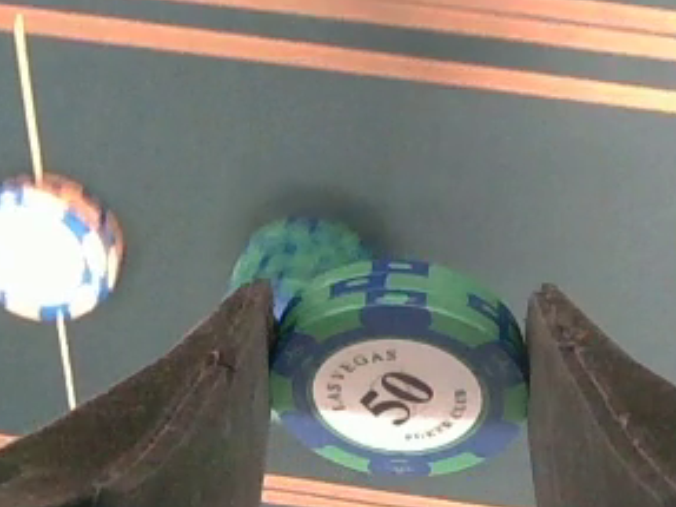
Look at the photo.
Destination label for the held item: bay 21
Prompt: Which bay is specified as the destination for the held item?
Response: Bay 21

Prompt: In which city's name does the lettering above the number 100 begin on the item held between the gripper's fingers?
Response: Las Vegas, but the number is 50.

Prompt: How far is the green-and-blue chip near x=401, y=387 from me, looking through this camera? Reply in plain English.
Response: Looks like 5.5 in.

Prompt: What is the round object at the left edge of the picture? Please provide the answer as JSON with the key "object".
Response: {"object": "stack of poker chips"}

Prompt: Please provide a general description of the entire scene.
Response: A gripper with two dark fingers holds green and blue poker chips, the uppermost of which bears a pale center marked with the number 50. Beneath it is a dark green surface crossed by orange lines, on which more green and blue chips are visible. At the left is another stack, with blue and white on top and an orange tone at its side, beside a thin pale line.

